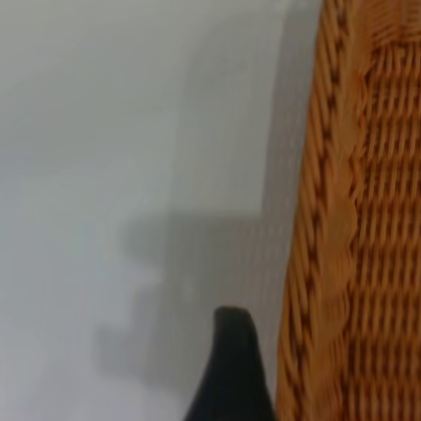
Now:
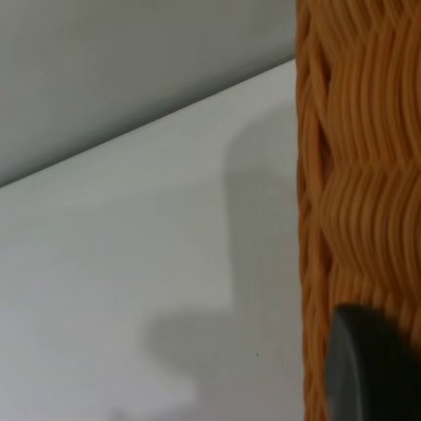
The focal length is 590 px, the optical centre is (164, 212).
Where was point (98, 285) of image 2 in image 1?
[60, 28]
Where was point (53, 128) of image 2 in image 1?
out of view
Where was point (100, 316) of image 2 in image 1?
[63, 57]
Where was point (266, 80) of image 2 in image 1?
out of view
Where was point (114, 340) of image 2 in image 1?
[77, 79]
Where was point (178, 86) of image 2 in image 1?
out of view
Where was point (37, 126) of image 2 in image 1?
out of view
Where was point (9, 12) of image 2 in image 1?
out of view
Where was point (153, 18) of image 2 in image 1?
out of view
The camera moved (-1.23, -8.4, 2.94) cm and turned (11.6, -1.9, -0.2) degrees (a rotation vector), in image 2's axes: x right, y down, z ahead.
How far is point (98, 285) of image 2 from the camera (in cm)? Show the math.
In image 1: (60, 28)
Lens distortion: small
Without the rotation = (60, 28) rotated by (-11.6, 1.9, 0.2) degrees = (84, 153)
Parallax in y = 153 - 285 = -132 px
Pixels from centre = 153 - 212 = -59 px
Depth = (focal length * move down - pixels from centre * move ahead) / parallax = (590 * (-8.4) - (-59) * 2.94) / (-132) = (-4956 - (-173.46)) / (-132) = -4782.54 / (-132) = 36.2 cm
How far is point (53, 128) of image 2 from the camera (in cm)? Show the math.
In image 1: out of view, so can't triangulate
Depth by eye: about 39.8 cm
